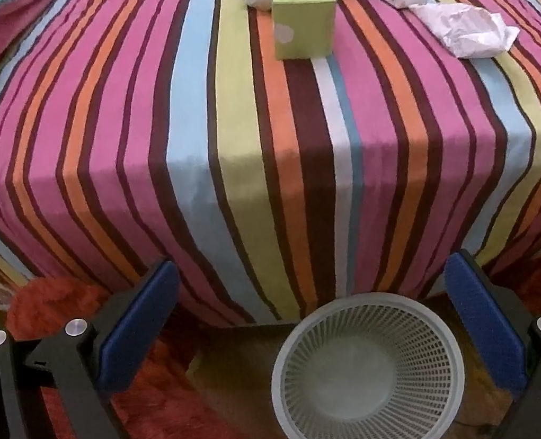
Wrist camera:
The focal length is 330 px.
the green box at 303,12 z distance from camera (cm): 20.4
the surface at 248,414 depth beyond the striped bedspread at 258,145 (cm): 33.5
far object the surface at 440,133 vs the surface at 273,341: surface at 273,341
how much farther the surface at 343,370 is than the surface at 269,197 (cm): 33.4
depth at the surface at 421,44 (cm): 24.8
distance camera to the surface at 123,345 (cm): 7.6
